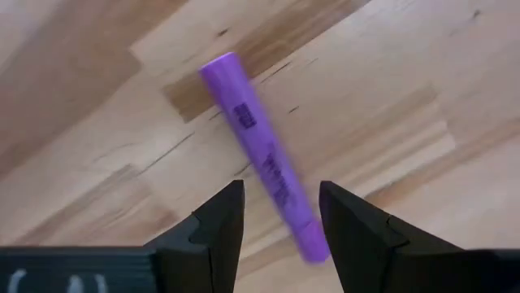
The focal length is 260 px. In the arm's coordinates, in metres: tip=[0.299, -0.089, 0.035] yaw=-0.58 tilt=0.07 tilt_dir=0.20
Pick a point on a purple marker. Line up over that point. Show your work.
Purple marker: at (262, 156)
Going straight down, the gripper lands at: (280, 176)
Error right in the image: about -0.009 m
Error up in the image: about 0.011 m
Image right, in the arm's axes = (cos(yaw), sin(yaw)) = (cos(-0.58), sin(-0.58)) = (0.836, -0.548)
Image up, in the arm's axes = (-sin(yaw), cos(yaw)) = (0.548, 0.836)
Move = error right * image right + error up * image up = -0.009 * (0.836, -0.548) + 0.011 * (0.548, 0.836) = (-0.001, 0.014) m
Target = tip + move = (0.299, -0.089) + (-0.001, 0.014) = (0.298, -0.075) m
Distance to move = sqrt((-0.001)^2 + 0.014^2) = 0.014 m
Lined up before moving (within 0.02 m)? 0.014 < 0.02, so yes
